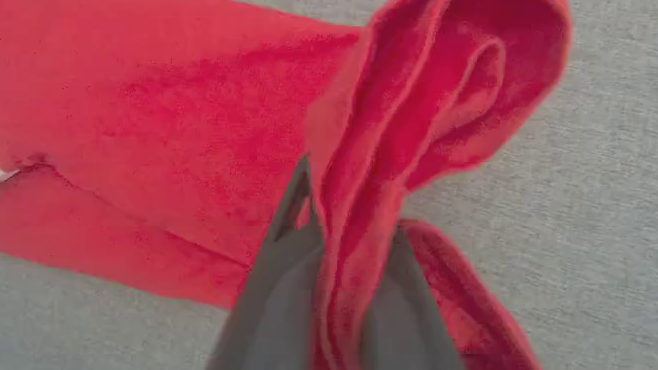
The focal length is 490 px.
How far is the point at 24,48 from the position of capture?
0.721 feet

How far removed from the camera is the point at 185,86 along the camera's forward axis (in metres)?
0.210

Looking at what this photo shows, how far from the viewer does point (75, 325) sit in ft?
0.786

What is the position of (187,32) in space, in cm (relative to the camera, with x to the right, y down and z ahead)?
(-6.2, -6.6, 20.7)

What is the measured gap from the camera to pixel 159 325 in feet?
0.747

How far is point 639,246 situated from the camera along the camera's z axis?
18.4 centimetres

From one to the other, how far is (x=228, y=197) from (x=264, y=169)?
0.019 meters

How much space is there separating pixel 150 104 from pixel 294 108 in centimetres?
6.6

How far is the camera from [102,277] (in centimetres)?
22.9

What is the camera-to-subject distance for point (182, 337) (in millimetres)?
226

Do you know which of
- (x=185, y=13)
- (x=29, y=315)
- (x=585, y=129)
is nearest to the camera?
(x=585, y=129)

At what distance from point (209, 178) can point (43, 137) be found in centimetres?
8.2

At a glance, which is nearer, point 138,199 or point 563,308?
point 563,308

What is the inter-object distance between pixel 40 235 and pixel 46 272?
0.064 ft

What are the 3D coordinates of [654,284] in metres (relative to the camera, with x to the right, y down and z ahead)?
(0.117, 0.035, 0.183)

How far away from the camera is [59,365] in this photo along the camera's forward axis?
24.3 centimetres

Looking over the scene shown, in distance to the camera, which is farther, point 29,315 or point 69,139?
point 29,315

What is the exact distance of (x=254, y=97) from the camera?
206 mm

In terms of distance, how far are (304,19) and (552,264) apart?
138 mm

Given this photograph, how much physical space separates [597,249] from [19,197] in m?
0.255

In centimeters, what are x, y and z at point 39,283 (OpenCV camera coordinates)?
(-14.1, 4.8, 24.3)

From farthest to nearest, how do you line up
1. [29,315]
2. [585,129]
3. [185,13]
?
1. [29,315]
2. [185,13]
3. [585,129]

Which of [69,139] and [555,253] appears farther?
[69,139]
